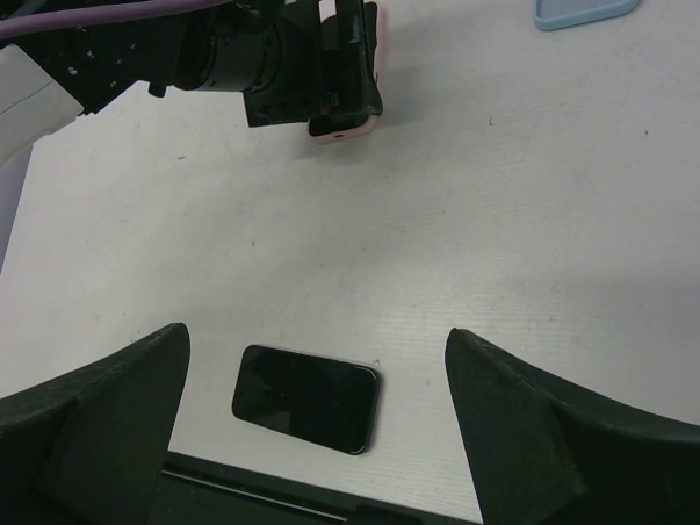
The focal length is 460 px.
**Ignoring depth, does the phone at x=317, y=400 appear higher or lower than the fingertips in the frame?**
lower

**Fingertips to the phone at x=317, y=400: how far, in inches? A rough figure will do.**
10 inches

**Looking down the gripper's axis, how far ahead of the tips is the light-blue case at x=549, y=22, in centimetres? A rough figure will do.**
31 centimetres

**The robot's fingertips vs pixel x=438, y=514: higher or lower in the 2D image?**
higher

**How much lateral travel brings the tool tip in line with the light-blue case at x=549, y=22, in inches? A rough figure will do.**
right 7 inches

